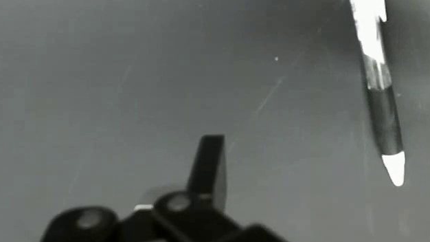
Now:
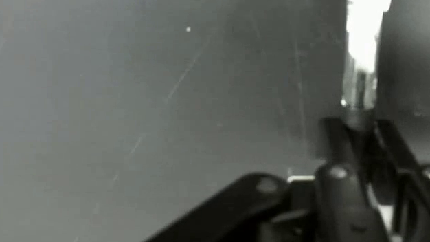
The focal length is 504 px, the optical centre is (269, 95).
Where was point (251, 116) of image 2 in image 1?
[323, 122]
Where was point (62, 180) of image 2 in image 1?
[171, 174]
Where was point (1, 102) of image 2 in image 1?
[126, 115]
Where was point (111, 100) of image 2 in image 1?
[214, 112]
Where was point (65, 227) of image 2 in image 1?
hidden
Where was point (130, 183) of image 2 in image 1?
hidden
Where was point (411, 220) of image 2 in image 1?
on the gripper
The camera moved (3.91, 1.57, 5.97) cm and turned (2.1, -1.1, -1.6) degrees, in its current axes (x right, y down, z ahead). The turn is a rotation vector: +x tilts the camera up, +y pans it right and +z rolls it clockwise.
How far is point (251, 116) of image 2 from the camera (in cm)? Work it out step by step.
In image 1: (323, 122)
Lens distortion: small
Corrected for the turn = (323, 122) rotated by (-2.1, 1.1, 1.6) degrees = (332, 142)
Disparity in x = 332 − 251 = 81 px
Pixels from centre = 332 − 269 = 63 px
Depth = (focal length × move right − pixels from centre × move ahead) ÷ disparity = (504 × 3.91 − 63 × 5.97) ÷ 81 = (1970.64 − 376.11) ÷ 81 = 1594.53 ÷ 81 = 19.7 cm
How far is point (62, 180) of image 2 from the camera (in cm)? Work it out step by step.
In image 1: (171, 174)
Lens distortion: small
Corrected for the turn = (171, 174) rotated by (-2.1, 1.1, 1.6) degrees = (178, 190)
Disparity in x = 178 − 62 = 116 px
Pixels from centre = 178 − 269 = -91 px
Depth = (focal length × move right − pixels from centre × move ahead) ÷ disparity = (504 × 3.91 − (-91) × 5.97) ÷ 116 = (1970.64 − (-543.27)) ÷ 116 = 2513.91 ÷ 116 = 21.7 cm
